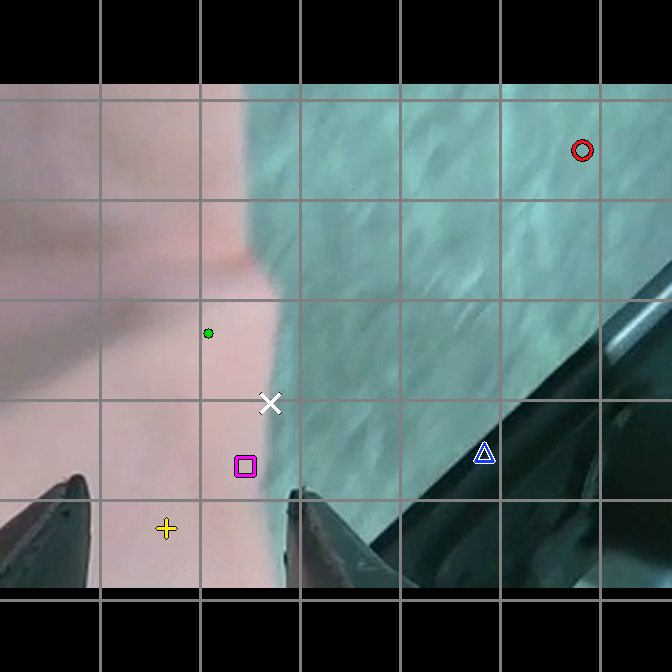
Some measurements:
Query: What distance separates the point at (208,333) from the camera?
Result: 0.231 m
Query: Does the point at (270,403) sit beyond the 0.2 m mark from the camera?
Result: yep
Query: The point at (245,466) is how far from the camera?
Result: 0.245 m
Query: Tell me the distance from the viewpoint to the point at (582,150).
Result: 0.328 m
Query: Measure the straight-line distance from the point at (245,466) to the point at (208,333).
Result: 0.039 m
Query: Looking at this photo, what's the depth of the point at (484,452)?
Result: 0.327 m
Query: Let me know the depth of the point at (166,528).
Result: 0.234 m
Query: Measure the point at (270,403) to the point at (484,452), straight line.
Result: 0.104 m
